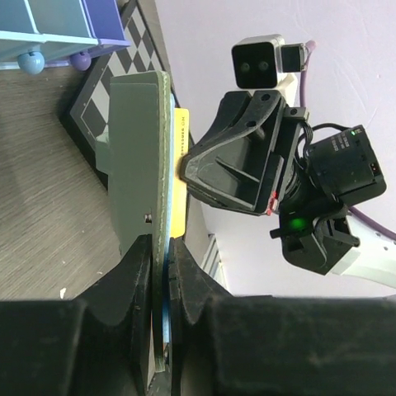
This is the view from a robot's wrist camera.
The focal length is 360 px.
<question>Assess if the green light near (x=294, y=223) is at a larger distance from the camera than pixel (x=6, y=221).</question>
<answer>yes</answer>
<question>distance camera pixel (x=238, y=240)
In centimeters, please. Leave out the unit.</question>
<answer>86.9</answer>
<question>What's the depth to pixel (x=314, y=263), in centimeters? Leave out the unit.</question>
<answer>39.2</answer>
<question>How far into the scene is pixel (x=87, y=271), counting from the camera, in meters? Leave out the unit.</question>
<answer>0.352</answer>
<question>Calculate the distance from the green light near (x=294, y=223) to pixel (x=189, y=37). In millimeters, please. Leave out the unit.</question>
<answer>505</answer>
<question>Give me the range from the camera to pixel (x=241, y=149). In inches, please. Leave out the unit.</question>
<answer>11.1</answer>
